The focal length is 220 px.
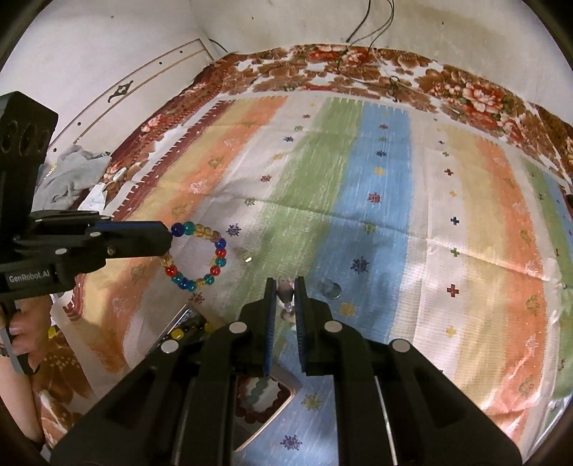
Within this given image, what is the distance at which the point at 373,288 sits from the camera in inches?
9.83

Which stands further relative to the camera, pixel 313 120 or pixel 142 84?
pixel 142 84

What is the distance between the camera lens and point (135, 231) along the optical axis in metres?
0.106

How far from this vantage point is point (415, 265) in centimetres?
25.2

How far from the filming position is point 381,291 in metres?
0.245

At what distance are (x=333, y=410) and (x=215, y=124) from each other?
66.8 centimetres

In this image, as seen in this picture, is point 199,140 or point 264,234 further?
point 199,140

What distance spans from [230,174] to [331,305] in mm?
303

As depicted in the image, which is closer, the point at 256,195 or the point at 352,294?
the point at 352,294

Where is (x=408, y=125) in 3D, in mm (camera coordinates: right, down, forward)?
(292, -254, 420)

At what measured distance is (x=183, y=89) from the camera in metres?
0.825

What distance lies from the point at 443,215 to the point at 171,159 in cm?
60.9

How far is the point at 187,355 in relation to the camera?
0.067m

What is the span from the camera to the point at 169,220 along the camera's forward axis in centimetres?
36.6

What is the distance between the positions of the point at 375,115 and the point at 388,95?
0.539ft

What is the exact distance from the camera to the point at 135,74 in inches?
24.60

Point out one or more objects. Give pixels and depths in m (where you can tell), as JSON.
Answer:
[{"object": "tray", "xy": [287, 382], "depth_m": 0.156}, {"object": "round clear disc", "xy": [331, 289]}, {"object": "brown bead bracelet", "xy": [258, 412]}]

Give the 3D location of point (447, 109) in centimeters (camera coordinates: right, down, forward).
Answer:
(49.3, -37.3, 45.6)
